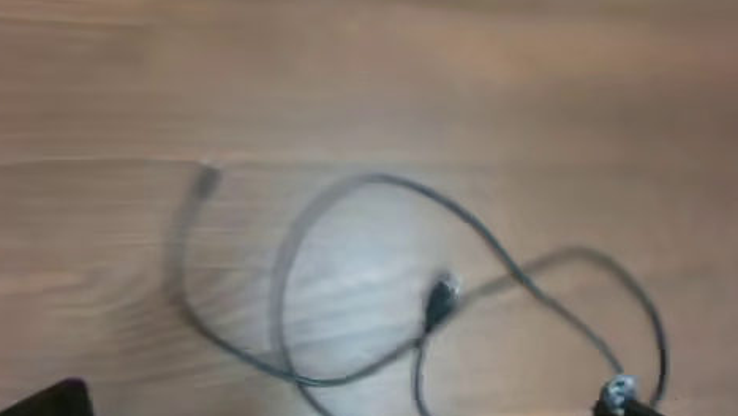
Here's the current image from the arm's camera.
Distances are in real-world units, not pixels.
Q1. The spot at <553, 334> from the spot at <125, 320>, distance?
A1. 34.7 centimetres

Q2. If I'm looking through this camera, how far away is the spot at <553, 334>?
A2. 43.9 centimetres

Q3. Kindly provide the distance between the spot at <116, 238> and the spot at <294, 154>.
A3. 15.6 centimetres

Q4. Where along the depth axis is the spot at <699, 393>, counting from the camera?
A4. 45.2 centimetres

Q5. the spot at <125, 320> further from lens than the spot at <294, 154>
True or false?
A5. false

